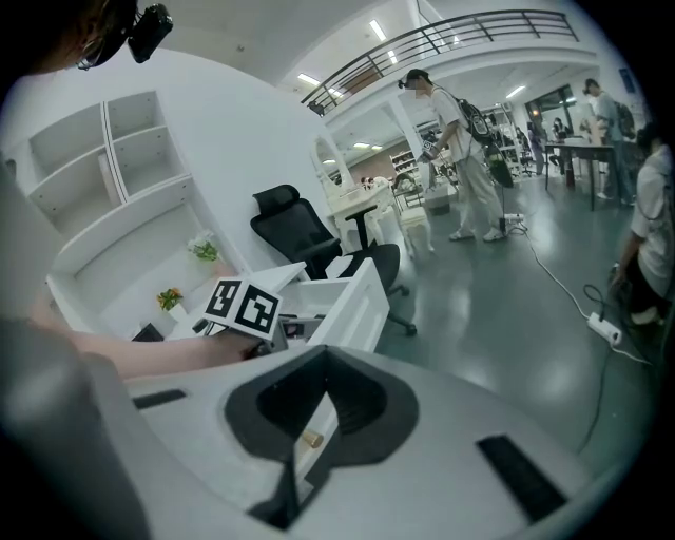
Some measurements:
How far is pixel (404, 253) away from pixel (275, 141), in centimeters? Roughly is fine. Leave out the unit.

175

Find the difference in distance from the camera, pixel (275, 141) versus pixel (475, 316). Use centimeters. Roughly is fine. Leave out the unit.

35

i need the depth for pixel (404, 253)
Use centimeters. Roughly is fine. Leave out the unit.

177

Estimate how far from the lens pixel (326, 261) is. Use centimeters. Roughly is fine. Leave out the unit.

118

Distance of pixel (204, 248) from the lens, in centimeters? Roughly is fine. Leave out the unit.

61

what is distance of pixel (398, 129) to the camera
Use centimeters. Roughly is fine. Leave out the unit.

303

